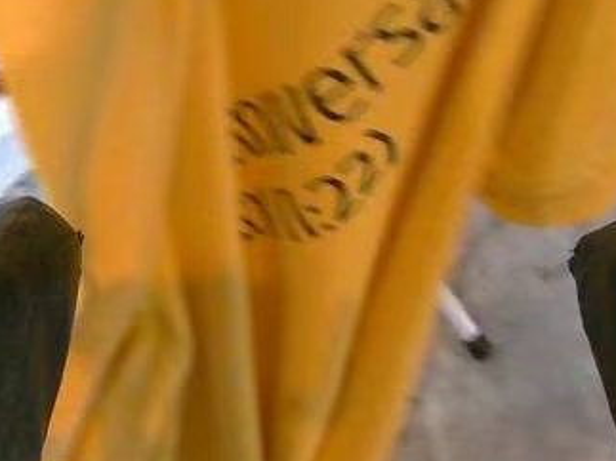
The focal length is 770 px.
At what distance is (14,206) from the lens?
0.098 meters

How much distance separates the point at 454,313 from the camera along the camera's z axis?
95.5 centimetres

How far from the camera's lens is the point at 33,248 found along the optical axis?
3.34 inches

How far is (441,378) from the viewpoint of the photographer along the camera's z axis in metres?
0.935

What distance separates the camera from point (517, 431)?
2.965ft

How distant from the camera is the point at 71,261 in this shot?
96 mm

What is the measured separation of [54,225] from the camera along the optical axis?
0.313 ft

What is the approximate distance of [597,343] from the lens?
0.321 ft
